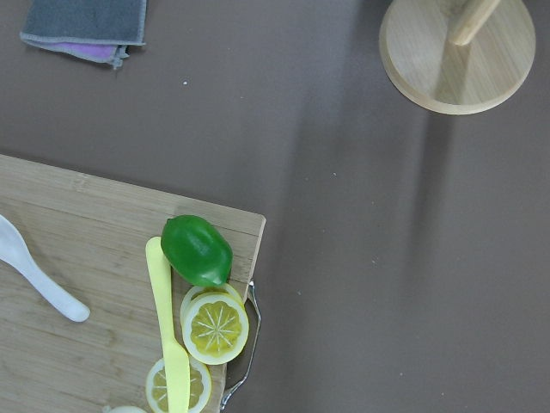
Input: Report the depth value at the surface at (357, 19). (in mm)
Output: Its depth is about 412mm.
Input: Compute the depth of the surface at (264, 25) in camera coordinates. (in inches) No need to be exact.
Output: That's 16in.
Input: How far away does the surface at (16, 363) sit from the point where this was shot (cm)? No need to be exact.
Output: Roughly 37cm.
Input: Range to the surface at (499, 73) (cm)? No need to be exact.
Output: Close to 38cm.
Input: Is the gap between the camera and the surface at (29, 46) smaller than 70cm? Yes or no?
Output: Yes.
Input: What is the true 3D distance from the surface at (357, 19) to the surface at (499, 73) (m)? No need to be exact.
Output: 0.15m
